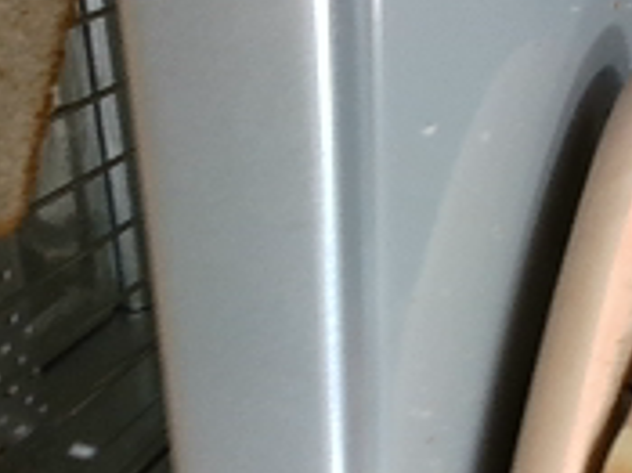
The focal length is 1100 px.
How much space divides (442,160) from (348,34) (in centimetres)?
3.6

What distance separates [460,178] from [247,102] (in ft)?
0.16

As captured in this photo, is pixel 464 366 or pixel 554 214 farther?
pixel 554 214

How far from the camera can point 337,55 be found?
0.13 metres

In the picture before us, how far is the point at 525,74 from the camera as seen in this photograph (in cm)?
18.7

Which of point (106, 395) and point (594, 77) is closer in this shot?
point (594, 77)

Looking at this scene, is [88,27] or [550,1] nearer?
[550,1]

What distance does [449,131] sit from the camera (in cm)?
15.9

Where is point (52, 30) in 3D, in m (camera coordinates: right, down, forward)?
(-0.053, -0.041, 0.231)

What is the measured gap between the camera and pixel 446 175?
0.529ft

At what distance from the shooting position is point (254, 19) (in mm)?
124

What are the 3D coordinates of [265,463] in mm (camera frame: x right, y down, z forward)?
(-7, 31, 150)

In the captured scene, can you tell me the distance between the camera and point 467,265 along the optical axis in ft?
0.58

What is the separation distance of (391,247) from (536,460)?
6.3cm

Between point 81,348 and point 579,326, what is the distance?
8.60 inches

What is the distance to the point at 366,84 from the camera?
0.13 metres

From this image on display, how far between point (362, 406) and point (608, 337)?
0.218 ft

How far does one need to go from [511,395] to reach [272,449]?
7.8 cm

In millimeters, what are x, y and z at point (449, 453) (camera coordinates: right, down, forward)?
(22, 36, 184)

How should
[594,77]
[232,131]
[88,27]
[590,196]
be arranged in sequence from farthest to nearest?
1. [88,27]
2. [594,77]
3. [590,196]
4. [232,131]

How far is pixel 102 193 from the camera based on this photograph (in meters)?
0.38

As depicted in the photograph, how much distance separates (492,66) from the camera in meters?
0.17

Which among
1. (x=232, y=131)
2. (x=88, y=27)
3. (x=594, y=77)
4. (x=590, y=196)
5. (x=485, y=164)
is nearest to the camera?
(x=232, y=131)
